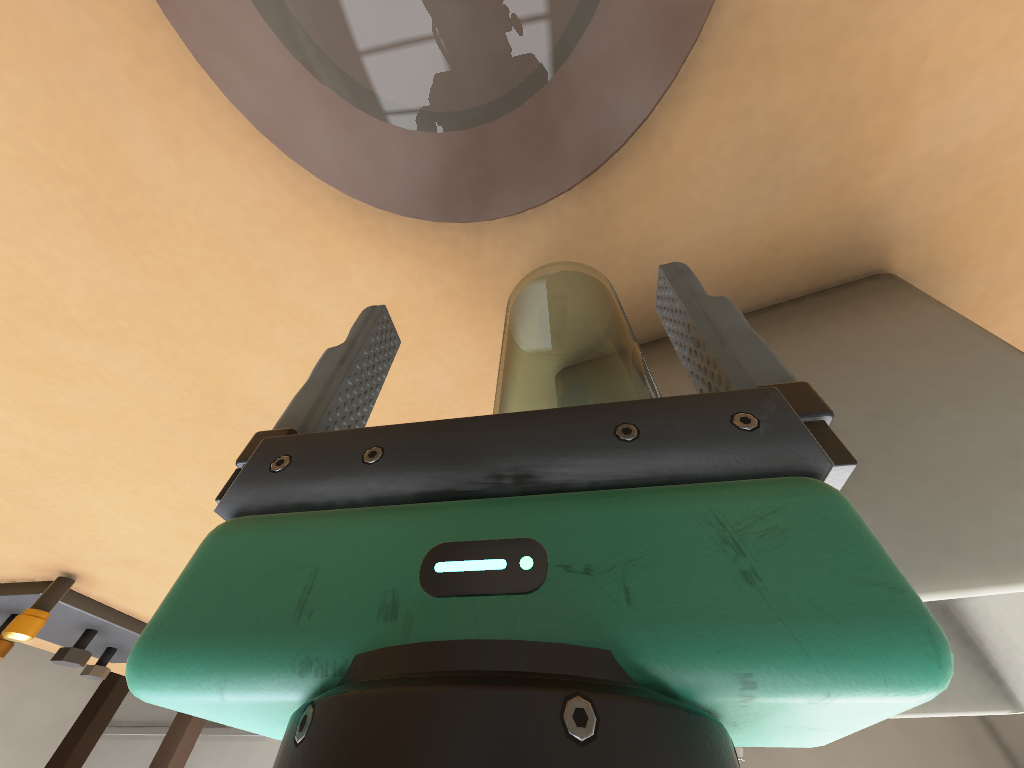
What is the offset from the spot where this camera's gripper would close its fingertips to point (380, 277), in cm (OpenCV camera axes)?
(-8.0, -3.0, 6.3)

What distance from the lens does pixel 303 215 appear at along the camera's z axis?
20.3cm

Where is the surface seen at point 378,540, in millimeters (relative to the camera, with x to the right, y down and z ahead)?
(-22, 25, 63)

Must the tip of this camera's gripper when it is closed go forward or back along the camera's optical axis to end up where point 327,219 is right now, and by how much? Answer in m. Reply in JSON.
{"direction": "forward", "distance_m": 0.042}

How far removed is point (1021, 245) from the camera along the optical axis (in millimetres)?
203

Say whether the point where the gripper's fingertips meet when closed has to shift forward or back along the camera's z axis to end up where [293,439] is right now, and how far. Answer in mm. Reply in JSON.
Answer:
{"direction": "back", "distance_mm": 75}

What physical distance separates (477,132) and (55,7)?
0.17m

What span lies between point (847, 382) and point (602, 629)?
0.19 m

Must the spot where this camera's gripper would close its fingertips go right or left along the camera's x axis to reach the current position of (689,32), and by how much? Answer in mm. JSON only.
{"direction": "right", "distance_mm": 57}

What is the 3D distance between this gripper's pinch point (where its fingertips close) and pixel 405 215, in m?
0.07

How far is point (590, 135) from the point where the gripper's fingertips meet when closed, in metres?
0.07

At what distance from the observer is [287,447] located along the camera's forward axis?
85 millimetres

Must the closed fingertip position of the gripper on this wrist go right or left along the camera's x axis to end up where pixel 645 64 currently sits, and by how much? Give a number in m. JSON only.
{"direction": "right", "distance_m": 0.044}

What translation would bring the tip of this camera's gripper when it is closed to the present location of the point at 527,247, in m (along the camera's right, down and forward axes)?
(0.005, -0.042, 0.049)

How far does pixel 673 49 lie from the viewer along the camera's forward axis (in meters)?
0.13

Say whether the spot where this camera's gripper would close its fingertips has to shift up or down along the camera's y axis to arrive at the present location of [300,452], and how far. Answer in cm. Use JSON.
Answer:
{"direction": "down", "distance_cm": 4.7}

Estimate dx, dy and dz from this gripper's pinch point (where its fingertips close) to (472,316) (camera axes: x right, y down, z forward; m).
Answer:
(-0.028, -0.010, 0.079)

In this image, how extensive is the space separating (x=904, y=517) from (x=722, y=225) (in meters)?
0.15

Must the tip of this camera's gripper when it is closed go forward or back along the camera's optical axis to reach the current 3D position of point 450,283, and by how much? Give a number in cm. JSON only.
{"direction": "forward", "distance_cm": 6.5}

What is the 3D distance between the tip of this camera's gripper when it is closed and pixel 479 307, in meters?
0.08
